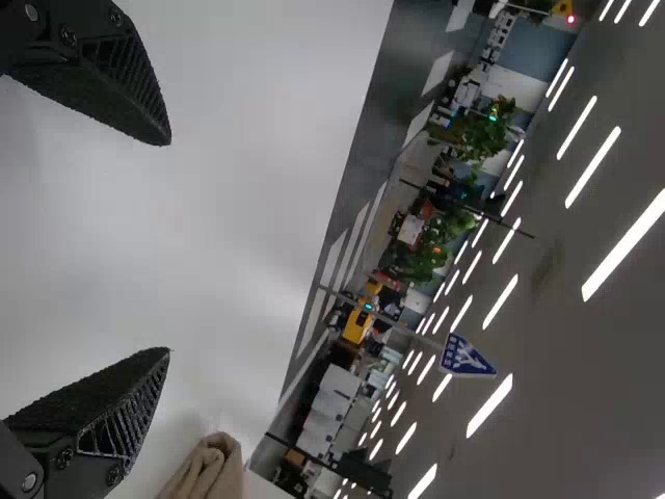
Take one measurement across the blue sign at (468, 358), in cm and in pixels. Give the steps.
Actual size ≈ 48.0 cm
Edge pixels: (444, 350), (494, 367)
Size in pixels = √((494 - 444)² + (367 - 350)²) = 53 px
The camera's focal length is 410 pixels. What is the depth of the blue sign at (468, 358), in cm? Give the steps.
Depth = focal length · actual size / size in pixels = 410 · 48.0 / 53 = 371.3 cm
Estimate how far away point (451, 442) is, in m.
6.177
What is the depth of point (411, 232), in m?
9.727
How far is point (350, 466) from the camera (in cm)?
514.1
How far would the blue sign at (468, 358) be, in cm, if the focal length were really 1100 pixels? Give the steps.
Depth = focal length · actual size / size in pixels = 1100 · 48.0 / 53 = 996.2 cm
